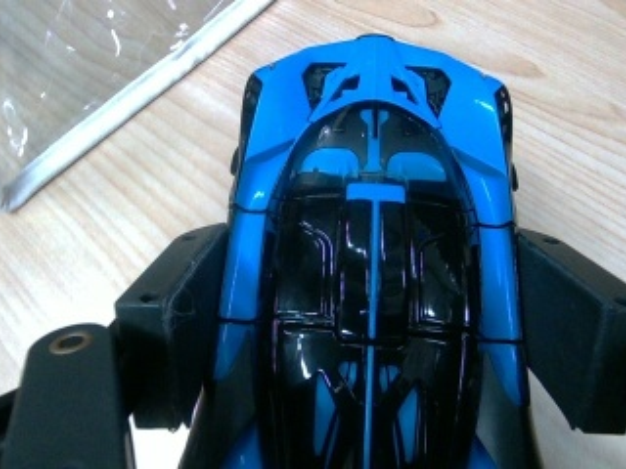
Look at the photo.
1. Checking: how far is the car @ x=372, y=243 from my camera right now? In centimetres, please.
7.4
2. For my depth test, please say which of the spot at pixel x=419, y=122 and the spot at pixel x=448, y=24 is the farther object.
spot at pixel x=448, y=24
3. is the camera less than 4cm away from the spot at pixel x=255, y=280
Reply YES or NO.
NO
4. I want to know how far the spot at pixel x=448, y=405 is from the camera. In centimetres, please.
6.9
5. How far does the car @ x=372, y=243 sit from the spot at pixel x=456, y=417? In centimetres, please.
3.2
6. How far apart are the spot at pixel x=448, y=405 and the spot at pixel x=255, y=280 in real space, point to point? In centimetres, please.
4.0
